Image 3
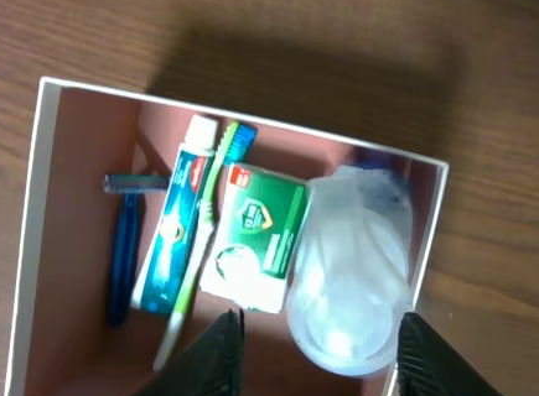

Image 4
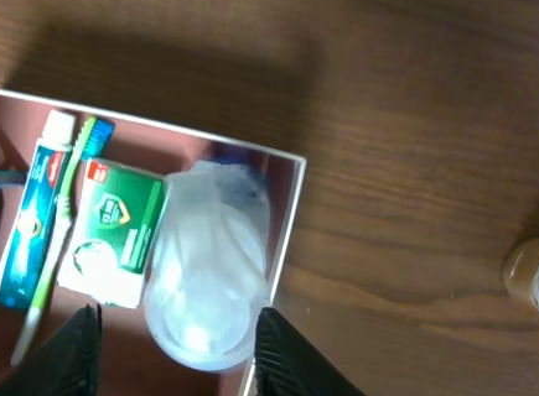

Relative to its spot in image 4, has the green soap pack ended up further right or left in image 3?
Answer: Right
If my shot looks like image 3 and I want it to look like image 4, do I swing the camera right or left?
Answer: Right
